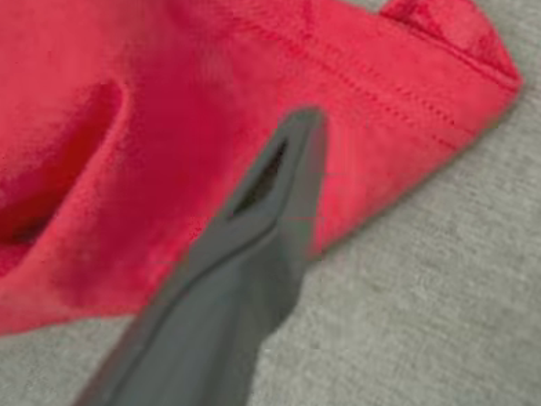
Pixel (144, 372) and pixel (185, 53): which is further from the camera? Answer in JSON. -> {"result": "pixel (185, 53)"}
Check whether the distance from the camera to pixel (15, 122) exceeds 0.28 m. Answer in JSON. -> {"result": false}
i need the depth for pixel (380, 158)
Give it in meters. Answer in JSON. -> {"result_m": 0.154}
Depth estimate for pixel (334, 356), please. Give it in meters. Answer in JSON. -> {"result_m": 0.168}
